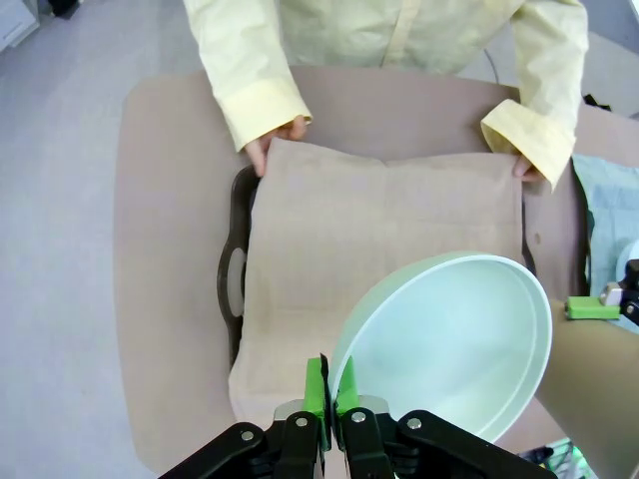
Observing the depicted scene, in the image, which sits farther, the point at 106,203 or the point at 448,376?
the point at 106,203

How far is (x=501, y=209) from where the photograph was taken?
0.458 metres

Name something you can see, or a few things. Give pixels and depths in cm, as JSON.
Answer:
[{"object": "beige mat", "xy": [379, 250], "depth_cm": 45.4}, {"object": "mint green bowl", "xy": [449, 340], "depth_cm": 16.7}]

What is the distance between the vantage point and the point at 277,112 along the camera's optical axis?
0.380 metres

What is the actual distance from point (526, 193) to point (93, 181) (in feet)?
4.969

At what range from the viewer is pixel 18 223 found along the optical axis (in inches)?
50.17

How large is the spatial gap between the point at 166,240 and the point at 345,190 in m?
0.242

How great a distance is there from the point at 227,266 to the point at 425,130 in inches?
12.58

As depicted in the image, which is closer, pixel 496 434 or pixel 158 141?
pixel 496 434

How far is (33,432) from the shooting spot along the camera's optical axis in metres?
1.244

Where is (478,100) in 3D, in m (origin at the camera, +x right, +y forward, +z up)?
(0.240, 0.475, 0.217)

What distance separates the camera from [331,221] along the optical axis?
0.451 m

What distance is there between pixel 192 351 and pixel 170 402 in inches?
3.41

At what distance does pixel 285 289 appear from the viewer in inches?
17.62

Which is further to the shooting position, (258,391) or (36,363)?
(36,363)

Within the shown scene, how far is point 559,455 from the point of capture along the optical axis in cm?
62.4

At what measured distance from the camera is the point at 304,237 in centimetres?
45.0

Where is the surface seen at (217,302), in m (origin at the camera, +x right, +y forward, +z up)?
(-0.129, 0.448, -0.073)
